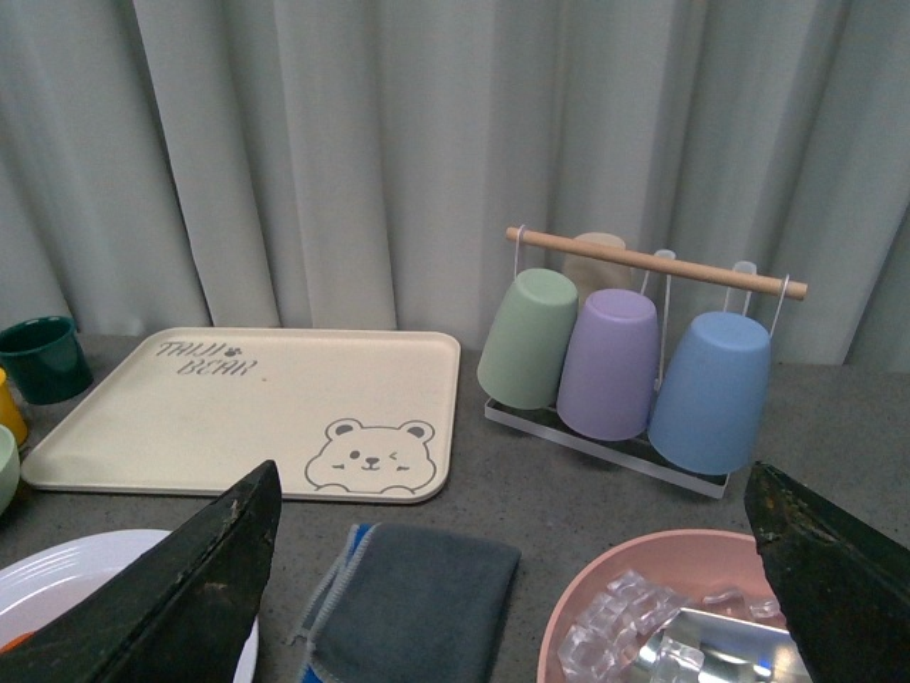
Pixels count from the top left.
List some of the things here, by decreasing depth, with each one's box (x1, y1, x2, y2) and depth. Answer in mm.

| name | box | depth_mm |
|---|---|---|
| dark green mug | [0, 316, 92, 404] | 581 |
| cream bear tray | [23, 329, 459, 504] | 574 |
| beige cup | [562, 232, 633, 307] | 535 |
| cup drying rack | [485, 226, 808, 499] | 498 |
| light green cup | [478, 269, 579, 410] | 478 |
| light green cup | [0, 425, 20, 514] | 462 |
| purple cup | [556, 289, 660, 441] | 443 |
| blue cup | [648, 312, 771, 475] | 408 |
| white plate | [0, 529, 259, 683] | 386 |
| dark gray folded cloth | [301, 524, 520, 683] | 373 |

